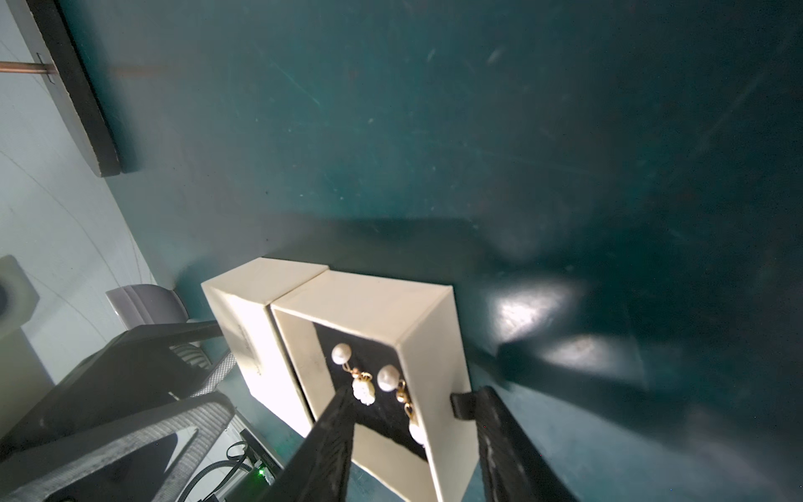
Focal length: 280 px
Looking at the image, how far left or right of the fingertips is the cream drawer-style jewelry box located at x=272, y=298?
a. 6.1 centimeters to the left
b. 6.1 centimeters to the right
a. 6.1 centimeters to the left
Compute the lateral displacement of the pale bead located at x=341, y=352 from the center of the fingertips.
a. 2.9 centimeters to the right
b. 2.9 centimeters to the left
b. 2.9 centimeters to the left
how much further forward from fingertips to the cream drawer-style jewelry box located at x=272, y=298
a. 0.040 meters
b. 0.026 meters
a. 0.040 meters
